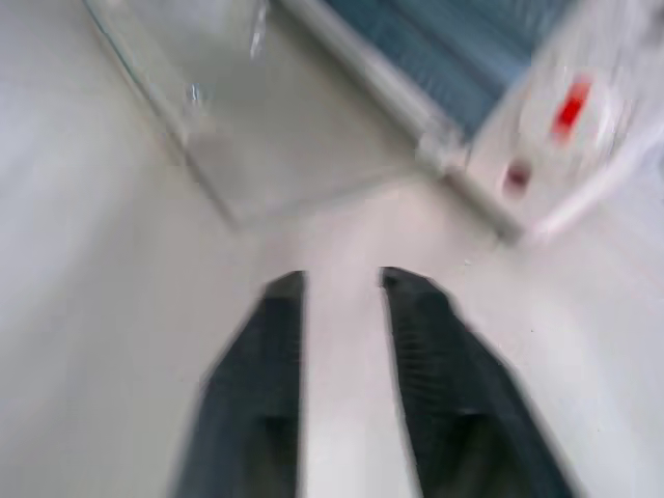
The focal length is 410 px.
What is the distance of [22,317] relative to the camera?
15.4cm

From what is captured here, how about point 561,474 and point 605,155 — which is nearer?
point 561,474

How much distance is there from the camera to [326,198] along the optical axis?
9.76 inches

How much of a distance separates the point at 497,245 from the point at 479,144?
0.068 m

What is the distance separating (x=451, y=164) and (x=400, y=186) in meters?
0.038

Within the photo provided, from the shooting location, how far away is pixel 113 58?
0.889 feet

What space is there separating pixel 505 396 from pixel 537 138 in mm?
198

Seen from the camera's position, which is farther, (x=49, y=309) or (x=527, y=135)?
(x=527, y=135)

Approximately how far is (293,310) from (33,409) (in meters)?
0.118

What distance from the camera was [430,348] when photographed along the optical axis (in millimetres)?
68

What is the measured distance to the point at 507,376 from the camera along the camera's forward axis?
0.218ft

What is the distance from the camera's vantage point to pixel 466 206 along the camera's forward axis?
0.916 ft

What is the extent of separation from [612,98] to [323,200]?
153mm

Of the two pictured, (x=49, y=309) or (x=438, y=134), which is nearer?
(x=49, y=309)

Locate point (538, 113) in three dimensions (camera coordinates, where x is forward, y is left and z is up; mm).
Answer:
(216, -113, 72)

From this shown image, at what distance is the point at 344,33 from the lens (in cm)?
26.4

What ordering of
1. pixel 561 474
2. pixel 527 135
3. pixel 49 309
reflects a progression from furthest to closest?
pixel 527 135 → pixel 49 309 → pixel 561 474

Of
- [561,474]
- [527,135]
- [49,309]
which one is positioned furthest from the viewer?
[527,135]

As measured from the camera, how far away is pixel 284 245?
21.0cm

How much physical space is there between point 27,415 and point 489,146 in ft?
0.826

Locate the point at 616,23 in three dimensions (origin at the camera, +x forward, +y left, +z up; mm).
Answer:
(179, -128, 99)

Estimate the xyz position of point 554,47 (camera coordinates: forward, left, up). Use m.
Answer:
(0.202, -0.114, 0.100)

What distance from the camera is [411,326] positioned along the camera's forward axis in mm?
76
